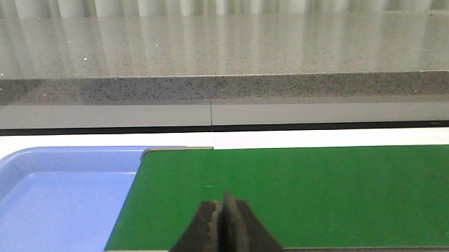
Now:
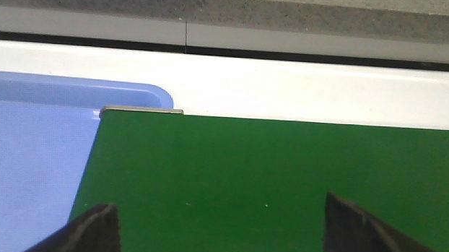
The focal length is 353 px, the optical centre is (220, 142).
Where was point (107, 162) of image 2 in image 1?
[148, 184]
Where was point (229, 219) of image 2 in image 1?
[266, 217]
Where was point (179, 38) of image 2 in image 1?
[205, 119]
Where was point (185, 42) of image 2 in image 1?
[211, 123]
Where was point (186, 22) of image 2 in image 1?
[210, 103]
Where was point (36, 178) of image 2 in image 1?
[78, 225]
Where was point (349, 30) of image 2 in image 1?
[353, 94]
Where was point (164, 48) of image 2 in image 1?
[192, 129]
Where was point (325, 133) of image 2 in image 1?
[348, 154]
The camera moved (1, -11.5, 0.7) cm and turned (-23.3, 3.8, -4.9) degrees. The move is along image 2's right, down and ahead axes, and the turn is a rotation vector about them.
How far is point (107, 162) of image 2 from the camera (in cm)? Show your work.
Same point in image 1: (148, 184)
Lens distortion: small
With the camera's turn undone = (148, 184) rotated by (23.3, -3.8, 4.9) degrees = (122, 29)
Shift in y = 29 − 162 = -133 px
Pixels from centre = 29 − 142 = -113 px
Depth = (focal length × move down − pixels from centre × move ahead) ÷ shift = (353 × (-11.5) − (-113) × 0.7) ÷ (-133) = (-4059.5 − (-79.1)) ÷ (-133) = -3980.4 ÷ (-133) = 29.9 cm
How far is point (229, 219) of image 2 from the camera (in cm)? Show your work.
Same point in image 1: (266, 217)
Lens distortion: small
With the camera's turn undone = (266, 217) rotated by (23.3, -3.8, 4.9) degrees = (242, 74)
Shift in y = 74 − 219 = -145 px
Pixels from centre = 74 − 142 = -68 px
Depth = (focal length × move down − pixels from centre × move ahead) ÷ shift = (353 × (-11.5) − (-68) × 0.7) ÷ (-145) = (-4059.5 − (-47.6)) ÷ (-145) = -4011.9 ÷ (-145) = 27.7 cm
